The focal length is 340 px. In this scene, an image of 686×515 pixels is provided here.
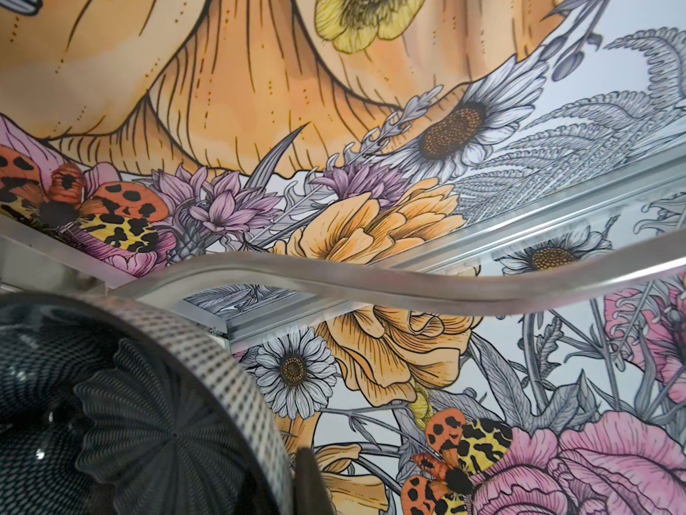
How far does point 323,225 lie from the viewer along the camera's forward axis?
353 mm

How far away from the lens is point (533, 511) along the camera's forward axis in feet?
1.295

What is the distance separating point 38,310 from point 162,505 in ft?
0.184

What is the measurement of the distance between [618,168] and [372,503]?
1.573ft

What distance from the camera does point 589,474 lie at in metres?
0.402

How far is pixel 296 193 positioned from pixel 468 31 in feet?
0.499

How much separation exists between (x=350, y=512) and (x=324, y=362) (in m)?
0.171

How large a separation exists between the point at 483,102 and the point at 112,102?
256 millimetres

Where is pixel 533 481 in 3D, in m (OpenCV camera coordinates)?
(0.204, 0.232, 0.405)

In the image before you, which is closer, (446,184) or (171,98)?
(171,98)

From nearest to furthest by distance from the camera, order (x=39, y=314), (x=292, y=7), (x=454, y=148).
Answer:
(x=39, y=314) → (x=292, y=7) → (x=454, y=148)

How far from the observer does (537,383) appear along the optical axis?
0.438m

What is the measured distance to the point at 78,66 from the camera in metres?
0.146

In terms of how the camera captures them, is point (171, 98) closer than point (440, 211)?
Yes

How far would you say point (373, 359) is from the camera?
1.545ft

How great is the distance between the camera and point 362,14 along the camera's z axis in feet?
0.611

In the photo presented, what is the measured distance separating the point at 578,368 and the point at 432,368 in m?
0.156

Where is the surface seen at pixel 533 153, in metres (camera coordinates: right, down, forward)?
(0.181, -0.094, 0.380)

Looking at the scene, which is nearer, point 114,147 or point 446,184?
point 114,147

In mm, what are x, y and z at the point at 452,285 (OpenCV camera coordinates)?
(37, 10, 129)

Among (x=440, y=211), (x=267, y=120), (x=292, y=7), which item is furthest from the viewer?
(x=440, y=211)

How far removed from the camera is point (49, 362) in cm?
8.7

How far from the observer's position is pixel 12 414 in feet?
0.285
